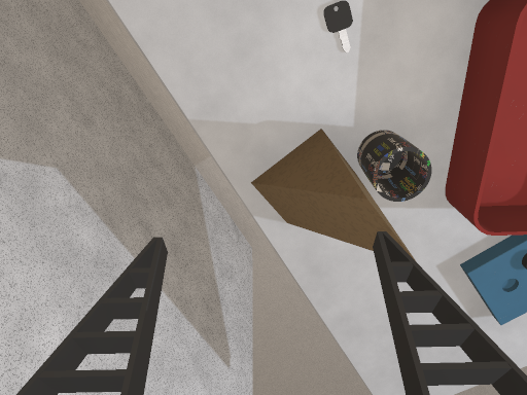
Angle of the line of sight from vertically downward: 24 degrees
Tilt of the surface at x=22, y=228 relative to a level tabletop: 90 degrees
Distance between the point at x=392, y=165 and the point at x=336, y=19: 143 mm
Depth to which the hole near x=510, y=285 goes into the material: 6 mm
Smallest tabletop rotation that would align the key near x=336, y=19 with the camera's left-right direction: 70 degrees
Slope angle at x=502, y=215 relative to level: 90 degrees
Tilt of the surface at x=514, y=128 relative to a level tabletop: 0 degrees
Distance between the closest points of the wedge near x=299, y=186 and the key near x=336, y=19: 68 mm
